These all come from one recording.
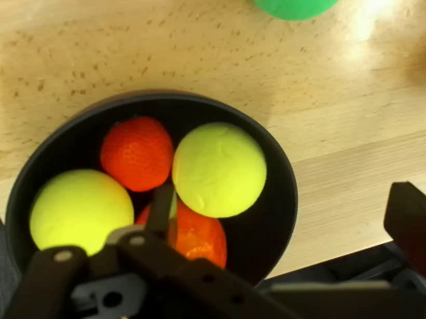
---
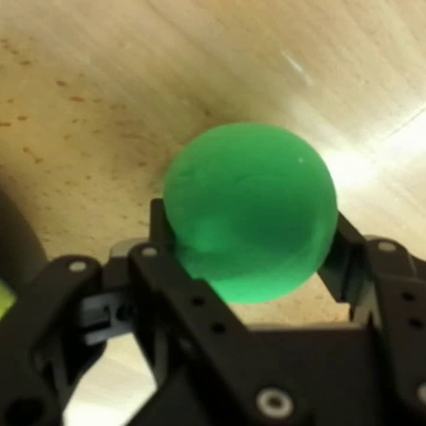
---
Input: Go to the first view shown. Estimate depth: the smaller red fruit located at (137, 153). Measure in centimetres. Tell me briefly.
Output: Roughly 22.2 centimeters.
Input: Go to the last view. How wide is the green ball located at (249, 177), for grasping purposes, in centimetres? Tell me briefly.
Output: Probably around 5.2 centimeters.
